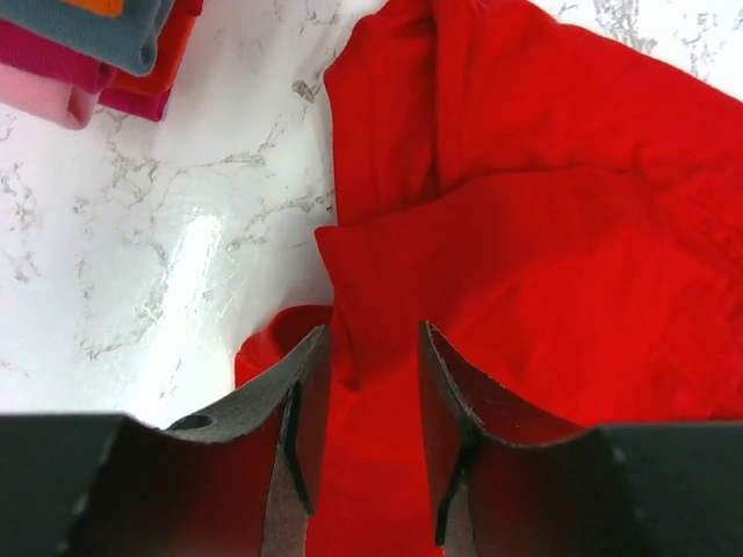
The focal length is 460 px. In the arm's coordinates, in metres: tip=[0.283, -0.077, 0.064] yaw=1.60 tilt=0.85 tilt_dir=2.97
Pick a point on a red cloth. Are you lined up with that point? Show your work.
Red cloth: at (540, 194)
Spot straight below the gripper: (355, 322)
Error right in the image ≈ 0.079 m
Error up in the image ≈ 0.052 m
Image right, in the arm's axes = (cos(yaw), sin(yaw)) = (cos(1.60), sin(1.60)) = (-0.029, 1.000)
Image up, in the arm's axes = (-sin(yaw), cos(yaw)) = (-1.000, -0.029)
Move = error right × image right + error up × image up = 0.079 × (-0.029, 1.000) + 0.052 × (-1.000, -0.029) = (-0.054, 0.077) m
New position = tip + move = (0.283, -0.077) + (-0.054, 0.077) = (0.229, 0.000) m
Length of the move = √((-0.054)² + 0.077²) = 0.094 m
Lined up (within 0.02 m)? 0.094 ≥ 0.02, so no
